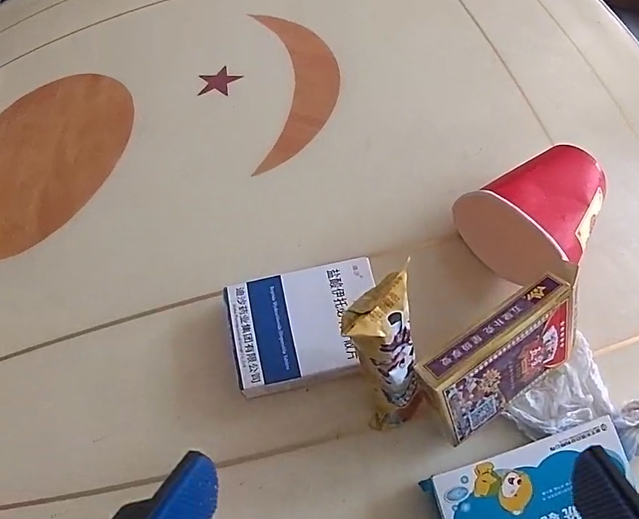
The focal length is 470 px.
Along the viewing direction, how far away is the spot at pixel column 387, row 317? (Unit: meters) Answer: approx. 0.180 meters
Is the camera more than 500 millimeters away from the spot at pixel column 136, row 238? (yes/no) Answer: no
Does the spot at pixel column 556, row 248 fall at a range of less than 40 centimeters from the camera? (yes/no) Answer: yes
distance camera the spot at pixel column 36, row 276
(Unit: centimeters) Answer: approx. 29.7 centimeters
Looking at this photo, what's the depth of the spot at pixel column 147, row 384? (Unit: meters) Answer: approx. 0.261 meters
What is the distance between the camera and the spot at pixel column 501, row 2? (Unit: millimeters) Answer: approx. 423 millimeters
